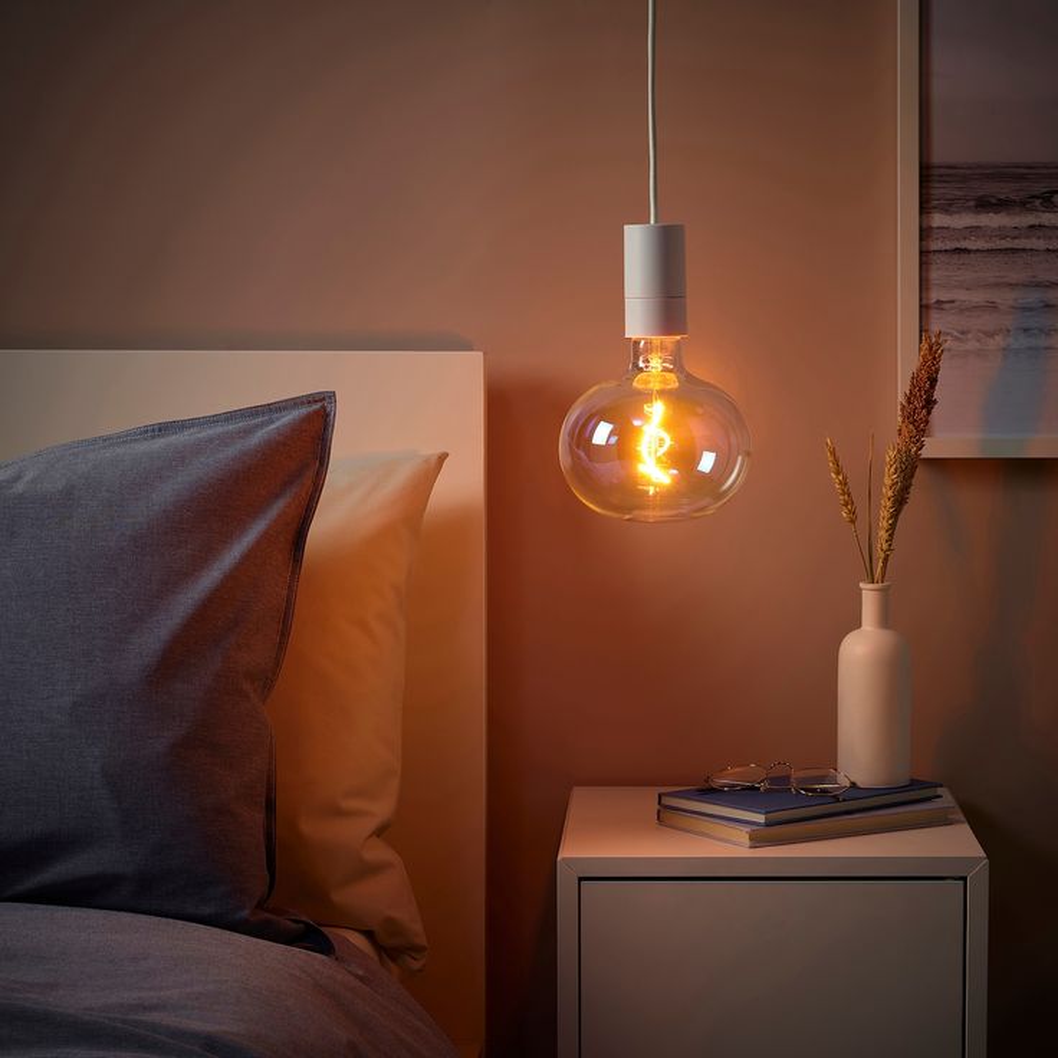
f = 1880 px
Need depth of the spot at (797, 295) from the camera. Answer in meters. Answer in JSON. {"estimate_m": 1.75}
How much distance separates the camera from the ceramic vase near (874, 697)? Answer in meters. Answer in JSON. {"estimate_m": 1.61}
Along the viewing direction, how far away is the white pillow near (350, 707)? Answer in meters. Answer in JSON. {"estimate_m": 1.54}
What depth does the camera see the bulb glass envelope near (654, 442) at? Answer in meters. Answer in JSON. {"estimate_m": 1.46}
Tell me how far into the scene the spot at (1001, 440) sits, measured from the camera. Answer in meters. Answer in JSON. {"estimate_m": 1.72}
